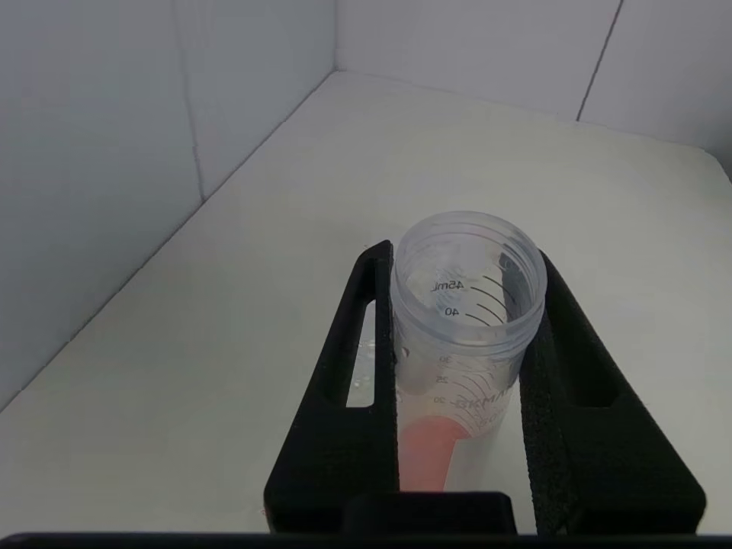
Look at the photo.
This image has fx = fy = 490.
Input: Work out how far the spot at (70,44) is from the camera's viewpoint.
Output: Around 0.296 m.
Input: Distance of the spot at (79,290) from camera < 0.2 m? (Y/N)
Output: N.
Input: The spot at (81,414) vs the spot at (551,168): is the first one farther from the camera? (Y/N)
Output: N.
